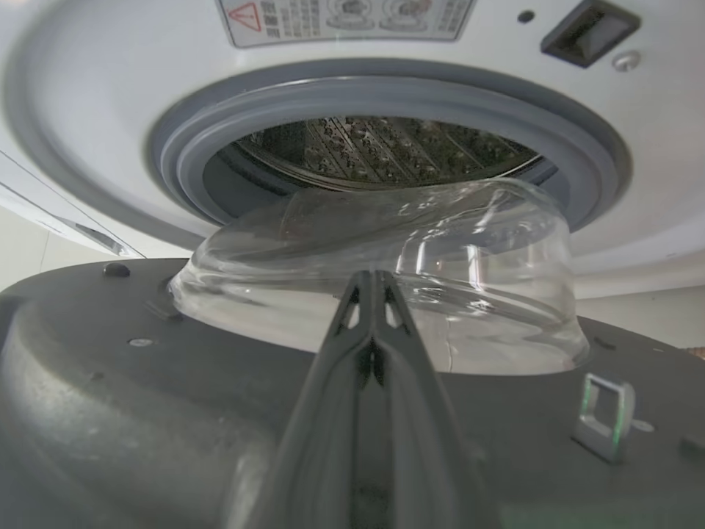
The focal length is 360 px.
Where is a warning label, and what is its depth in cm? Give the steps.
Position in the image: (263, 20)
Endpoints: (226, 23), (463, 23)
Apparent span = 463 - 226 = 237 px
Physical span ≈ 8.3 cm
Distance = focal length · physical span / apparent span = 360 · 8.3 / 237 = 12.6 cm
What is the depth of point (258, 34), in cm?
13.1
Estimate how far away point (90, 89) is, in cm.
16.3
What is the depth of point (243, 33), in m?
0.132
